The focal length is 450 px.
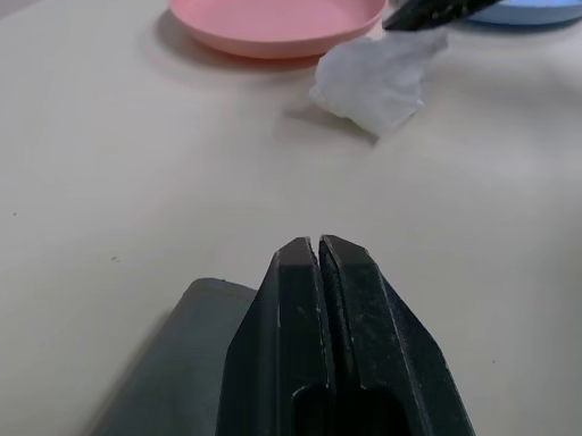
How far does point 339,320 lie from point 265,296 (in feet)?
0.042

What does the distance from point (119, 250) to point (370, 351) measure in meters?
0.197

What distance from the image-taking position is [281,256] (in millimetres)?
82

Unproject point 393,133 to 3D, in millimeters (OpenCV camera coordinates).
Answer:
(68, -57, 300)

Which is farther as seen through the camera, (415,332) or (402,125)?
(402,125)

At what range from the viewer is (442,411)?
5.8 centimetres

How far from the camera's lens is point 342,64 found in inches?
10.58

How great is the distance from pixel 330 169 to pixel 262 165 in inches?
1.67

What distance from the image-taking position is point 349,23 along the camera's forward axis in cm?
38.7

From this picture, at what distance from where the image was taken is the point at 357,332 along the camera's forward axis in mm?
64

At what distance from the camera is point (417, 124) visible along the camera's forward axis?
307 mm

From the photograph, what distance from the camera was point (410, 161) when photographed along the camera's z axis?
0.282 meters

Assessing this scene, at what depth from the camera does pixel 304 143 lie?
0.293m

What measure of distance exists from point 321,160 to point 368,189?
0.037m

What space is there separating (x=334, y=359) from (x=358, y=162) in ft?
0.746

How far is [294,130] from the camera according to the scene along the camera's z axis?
0.303 meters

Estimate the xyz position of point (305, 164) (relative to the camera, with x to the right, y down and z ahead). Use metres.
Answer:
(0.009, -0.034, 0.281)

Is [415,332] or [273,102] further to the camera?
[273,102]

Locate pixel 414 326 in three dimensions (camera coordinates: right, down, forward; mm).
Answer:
(19, 17, 69)
